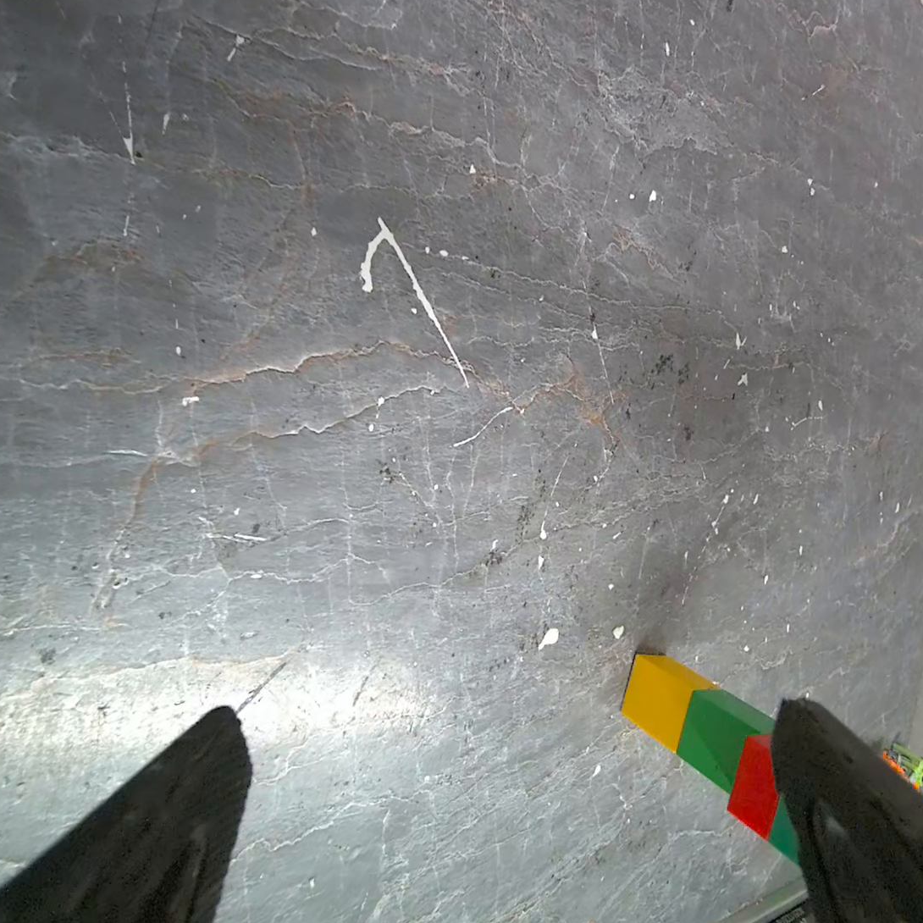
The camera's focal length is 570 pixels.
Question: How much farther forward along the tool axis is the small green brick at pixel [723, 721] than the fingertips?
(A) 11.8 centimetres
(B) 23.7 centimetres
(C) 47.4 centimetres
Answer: (A) 11.8 centimetres

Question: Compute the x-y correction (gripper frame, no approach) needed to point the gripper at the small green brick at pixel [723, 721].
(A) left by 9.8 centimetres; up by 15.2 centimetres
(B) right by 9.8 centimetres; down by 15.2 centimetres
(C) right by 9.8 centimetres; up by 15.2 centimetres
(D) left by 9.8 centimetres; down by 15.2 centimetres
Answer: (B) right by 9.8 centimetres; down by 15.2 centimetres

